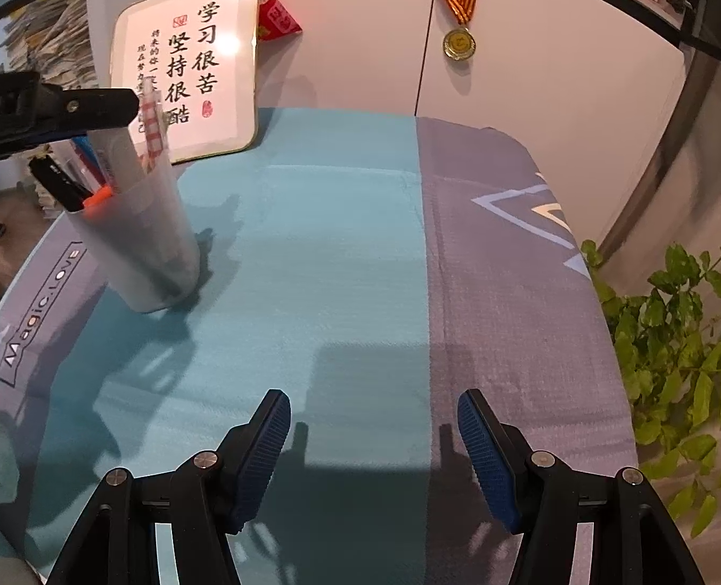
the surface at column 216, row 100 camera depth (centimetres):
30.0
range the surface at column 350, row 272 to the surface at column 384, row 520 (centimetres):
15.9
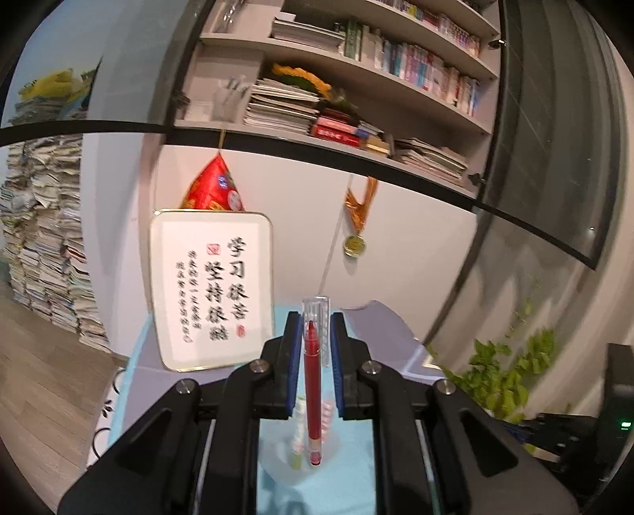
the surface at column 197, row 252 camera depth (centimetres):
32.1
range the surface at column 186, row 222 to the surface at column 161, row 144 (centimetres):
37.0
